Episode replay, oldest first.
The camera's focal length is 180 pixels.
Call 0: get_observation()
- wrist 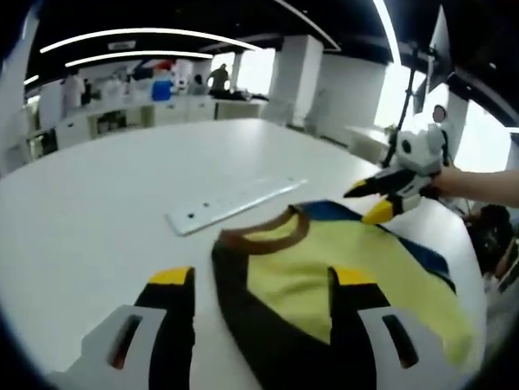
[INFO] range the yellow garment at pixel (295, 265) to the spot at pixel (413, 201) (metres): 0.194
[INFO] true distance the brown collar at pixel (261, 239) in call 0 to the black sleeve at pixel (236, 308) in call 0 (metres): 0.097
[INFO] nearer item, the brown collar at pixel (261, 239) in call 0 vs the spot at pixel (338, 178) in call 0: brown collar at pixel (261, 239) in call 0
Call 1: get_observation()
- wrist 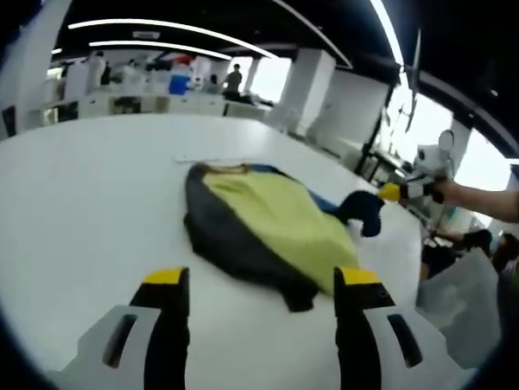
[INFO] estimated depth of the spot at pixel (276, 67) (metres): 4.720
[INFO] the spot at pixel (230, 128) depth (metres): 0.848
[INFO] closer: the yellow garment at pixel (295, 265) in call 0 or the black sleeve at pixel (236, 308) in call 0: black sleeve
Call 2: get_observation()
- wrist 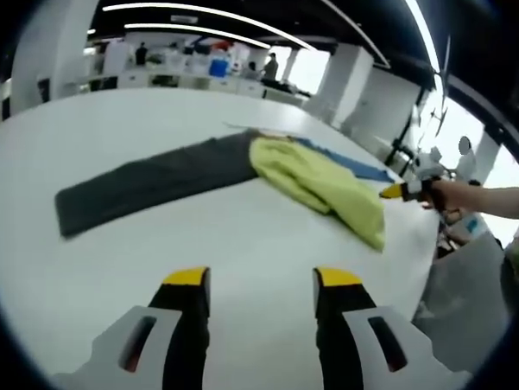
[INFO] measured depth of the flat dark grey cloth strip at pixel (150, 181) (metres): 0.223
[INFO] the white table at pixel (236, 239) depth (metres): 0.197
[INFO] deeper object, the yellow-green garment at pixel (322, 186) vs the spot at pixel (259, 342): yellow-green garment at pixel (322, 186)
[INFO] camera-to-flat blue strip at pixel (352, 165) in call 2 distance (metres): 0.534
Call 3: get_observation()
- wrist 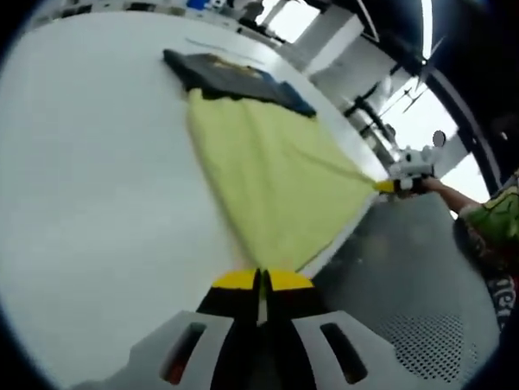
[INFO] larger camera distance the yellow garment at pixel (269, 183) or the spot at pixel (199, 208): yellow garment at pixel (269, 183)
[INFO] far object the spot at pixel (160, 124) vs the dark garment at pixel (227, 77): dark garment at pixel (227, 77)
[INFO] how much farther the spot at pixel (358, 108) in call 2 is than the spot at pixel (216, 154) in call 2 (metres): 3.683
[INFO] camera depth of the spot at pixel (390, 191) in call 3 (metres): 0.339
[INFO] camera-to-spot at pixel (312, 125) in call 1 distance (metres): 4.352
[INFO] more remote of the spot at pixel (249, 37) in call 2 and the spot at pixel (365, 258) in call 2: spot at pixel (249, 37) in call 2
